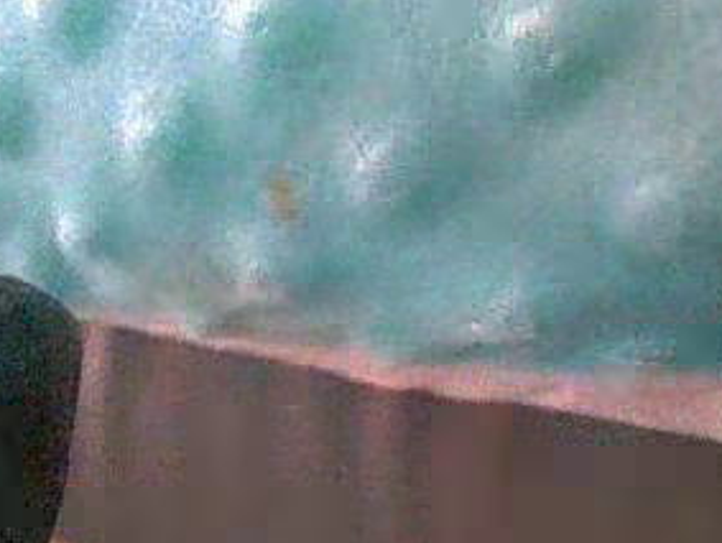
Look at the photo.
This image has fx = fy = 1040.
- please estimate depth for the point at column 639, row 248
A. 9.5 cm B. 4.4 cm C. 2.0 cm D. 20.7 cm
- A. 9.5 cm
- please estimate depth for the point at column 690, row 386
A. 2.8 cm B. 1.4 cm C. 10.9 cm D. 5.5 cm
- C. 10.9 cm
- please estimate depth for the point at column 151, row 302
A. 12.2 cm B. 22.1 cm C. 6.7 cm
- A. 12.2 cm
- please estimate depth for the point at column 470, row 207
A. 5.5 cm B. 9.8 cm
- B. 9.8 cm
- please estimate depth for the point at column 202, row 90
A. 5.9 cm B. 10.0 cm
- B. 10.0 cm
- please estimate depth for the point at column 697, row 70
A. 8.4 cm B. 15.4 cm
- A. 8.4 cm
